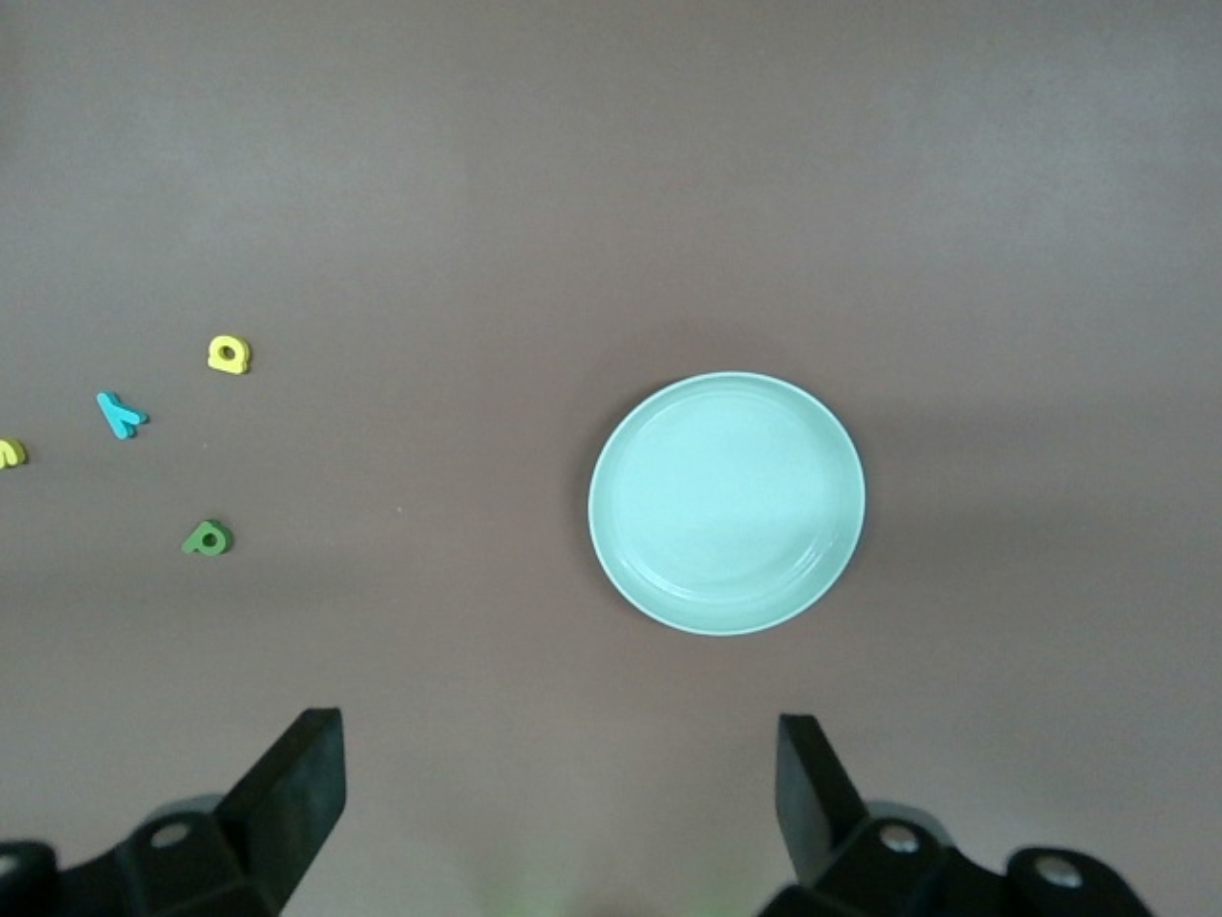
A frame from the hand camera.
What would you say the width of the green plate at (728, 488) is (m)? 0.196 m.
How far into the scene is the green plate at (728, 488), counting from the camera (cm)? 54.0 cm.
